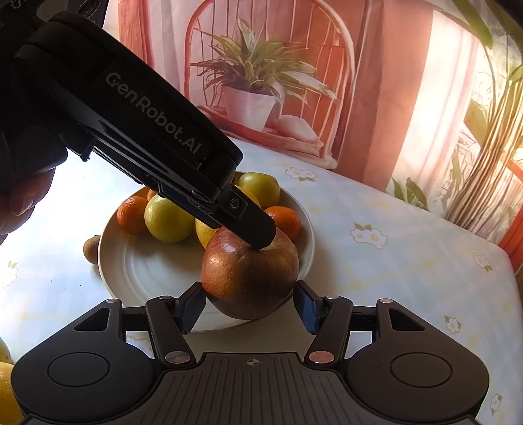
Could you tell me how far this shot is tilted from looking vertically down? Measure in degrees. 50
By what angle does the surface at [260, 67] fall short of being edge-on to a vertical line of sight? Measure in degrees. 1
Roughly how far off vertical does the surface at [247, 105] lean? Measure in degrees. 1
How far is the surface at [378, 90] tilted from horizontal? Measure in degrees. 87
